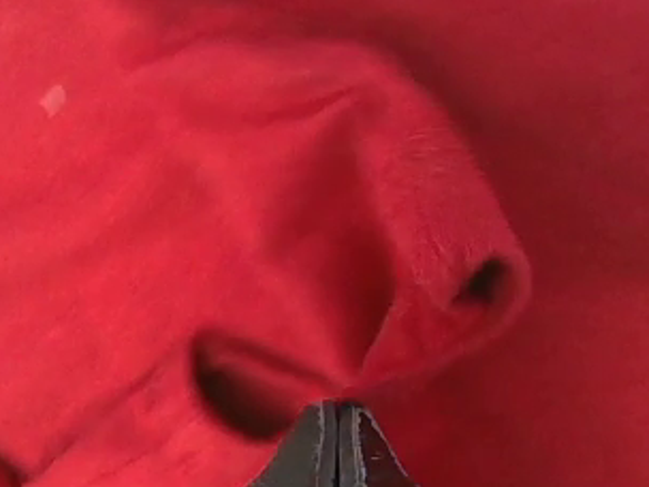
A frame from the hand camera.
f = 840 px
Which is closer to where the photo was taken from, the spot at x=297, y=67 or the spot at x=124, y=428? Answer: the spot at x=297, y=67
whats closer to the camera the spot at x=37, y=189 or the spot at x=312, y=212 Answer: the spot at x=312, y=212
Can you tell how far the spot at x=455, y=236 is from the camera? Answer: approximately 0.150 metres
How far from the spot at x=455, y=236 is the spot at x=383, y=20? Answer: approximately 0.042 metres
What's the depth of the spot at x=383, y=20 in this frame? Answer: approximately 0.158 metres
The spot at x=297, y=67 to the spot at x=383, y=16, how far? Answer: approximately 0.018 metres
